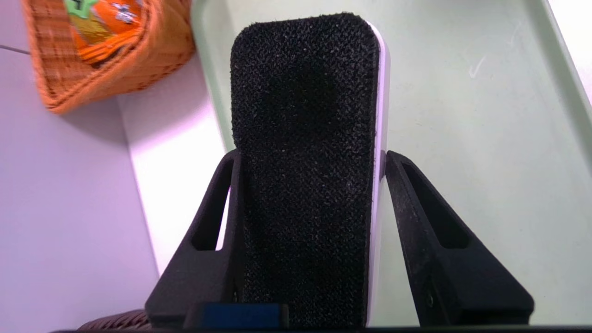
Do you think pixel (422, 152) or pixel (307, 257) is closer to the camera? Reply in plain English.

Pixel (307, 257) is closer to the camera.

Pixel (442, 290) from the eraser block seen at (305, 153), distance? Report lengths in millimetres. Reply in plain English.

Best guess: 65 millimetres.

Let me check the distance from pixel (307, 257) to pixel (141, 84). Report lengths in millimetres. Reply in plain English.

Roughly 315 millimetres.

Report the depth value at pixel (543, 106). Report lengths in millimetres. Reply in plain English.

187 millimetres, roughly.

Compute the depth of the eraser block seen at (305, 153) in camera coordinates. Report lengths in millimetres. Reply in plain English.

The camera is 116 millimetres from the eraser block seen at (305, 153).

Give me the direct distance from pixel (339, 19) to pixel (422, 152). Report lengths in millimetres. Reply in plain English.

Close to 146 millimetres.

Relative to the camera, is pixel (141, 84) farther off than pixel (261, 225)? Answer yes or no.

Yes

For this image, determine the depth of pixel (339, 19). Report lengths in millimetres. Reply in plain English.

About 106 millimetres from the camera.

